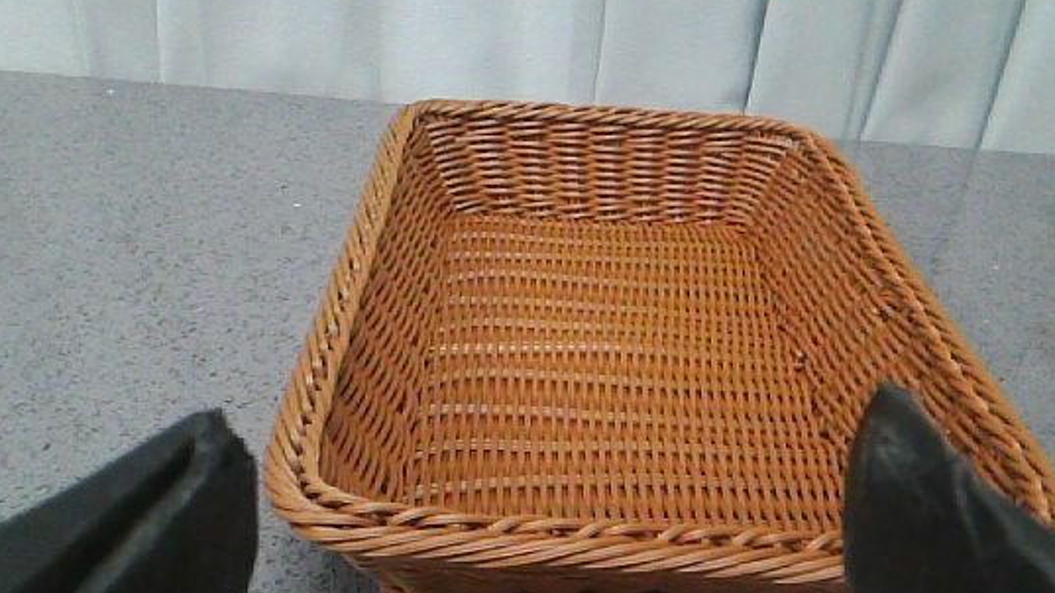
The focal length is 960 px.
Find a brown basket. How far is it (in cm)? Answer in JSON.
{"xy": [606, 334], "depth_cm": 44.9}
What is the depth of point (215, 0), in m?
0.67
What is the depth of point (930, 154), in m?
0.73
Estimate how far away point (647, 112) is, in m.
0.55
